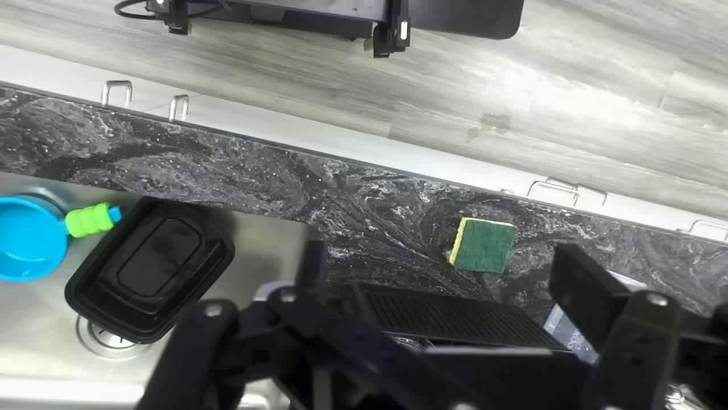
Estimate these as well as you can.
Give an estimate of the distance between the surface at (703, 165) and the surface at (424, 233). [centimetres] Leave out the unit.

178.4

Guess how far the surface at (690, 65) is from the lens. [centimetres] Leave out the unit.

160.1

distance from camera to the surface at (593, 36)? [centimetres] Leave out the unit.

146.0

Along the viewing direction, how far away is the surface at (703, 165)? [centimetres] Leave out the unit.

173.8

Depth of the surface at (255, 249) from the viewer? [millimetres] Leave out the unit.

659

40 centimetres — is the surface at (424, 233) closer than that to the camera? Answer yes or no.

no

